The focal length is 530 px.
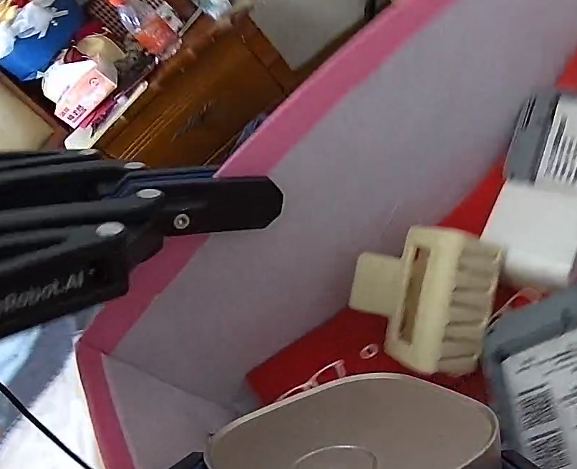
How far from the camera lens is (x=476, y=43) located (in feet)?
0.675

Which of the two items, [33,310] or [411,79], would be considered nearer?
[33,310]

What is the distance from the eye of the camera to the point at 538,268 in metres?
0.180

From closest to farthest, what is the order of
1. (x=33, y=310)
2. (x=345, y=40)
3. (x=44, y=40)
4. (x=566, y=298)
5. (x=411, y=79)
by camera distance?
(x=33, y=310)
(x=566, y=298)
(x=411, y=79)
(x=44, y=40)
(x=345, y=40)

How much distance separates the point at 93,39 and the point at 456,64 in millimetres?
988

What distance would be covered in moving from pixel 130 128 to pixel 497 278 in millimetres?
953

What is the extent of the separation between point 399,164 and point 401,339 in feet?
0.247

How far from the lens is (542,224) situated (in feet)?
0.614

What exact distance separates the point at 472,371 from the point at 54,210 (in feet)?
0.497

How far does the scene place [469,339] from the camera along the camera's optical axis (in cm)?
18.0

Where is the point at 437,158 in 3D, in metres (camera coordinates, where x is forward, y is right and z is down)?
(0.228, 0.064, -0.035)

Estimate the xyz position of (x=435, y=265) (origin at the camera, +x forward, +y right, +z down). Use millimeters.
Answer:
(182, 51, 10)

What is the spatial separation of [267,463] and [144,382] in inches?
3.94

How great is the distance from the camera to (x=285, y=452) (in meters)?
0.121

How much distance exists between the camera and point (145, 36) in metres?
0.976

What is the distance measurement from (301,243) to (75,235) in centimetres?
10.3

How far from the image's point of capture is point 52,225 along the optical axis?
139mm

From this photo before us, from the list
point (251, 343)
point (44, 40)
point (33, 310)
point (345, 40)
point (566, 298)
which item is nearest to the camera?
point (33, 310)

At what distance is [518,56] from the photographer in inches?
8.60

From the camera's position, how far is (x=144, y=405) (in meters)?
0.193

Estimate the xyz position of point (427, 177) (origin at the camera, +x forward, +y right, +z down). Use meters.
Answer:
(0.230, 0.060, -0.026)

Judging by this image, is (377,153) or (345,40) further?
(345,40)

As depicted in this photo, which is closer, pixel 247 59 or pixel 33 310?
pixel 33 310
